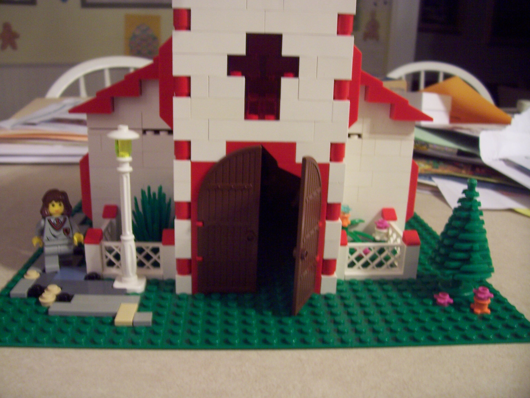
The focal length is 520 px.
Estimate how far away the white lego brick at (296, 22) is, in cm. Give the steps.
Opposite edges: (264, 21), (337, 23)
True span ≈ 3.2 cm
Apparent span = √((337 − 264)² + (23 − 21)²) = 73 px
Distance = focal length × true span ÷ apparent span = 520 × 3.2 ÷ 73 = 22.8 cm
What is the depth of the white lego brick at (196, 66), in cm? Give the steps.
Opposite edges: (172, 64), (227, 64)
True span ≈ 2.4 cm
Apparent span = 227 − 172 = 55 px
Distance = focal length × true span ÷ apparent span = 520 × 2.4 ÷ 55 = 22.7 cm
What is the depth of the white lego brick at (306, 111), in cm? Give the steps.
Opposite edges: (280, 109), (332, 110)
True span ≈ 2.4 cm
Apparent span = √((332 − 280)² + (110 − 109)²) = 52 px
Distance = focal length × true span ÷ apparent span = 520 × 2.4 ÷ 52 = 24.0 cm
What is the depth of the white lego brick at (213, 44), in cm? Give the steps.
Opposite edges: (172, 41), (245, 44)
True span ≈ 3.2 cm
Apparent span = √((245 − 172)² + (44 − 41)²) = 73 px
Distance = focal length × true span ÷ apparent span = 520 × 3.2 ÷ 73 = 22.8 cm
